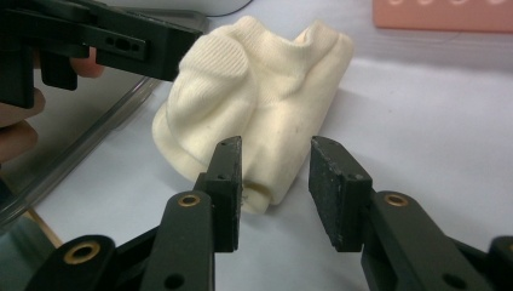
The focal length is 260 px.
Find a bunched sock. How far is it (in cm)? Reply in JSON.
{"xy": [260, 103], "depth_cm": 11.5}
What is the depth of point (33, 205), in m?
0.166
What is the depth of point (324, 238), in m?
0.104
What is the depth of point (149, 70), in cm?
11.5
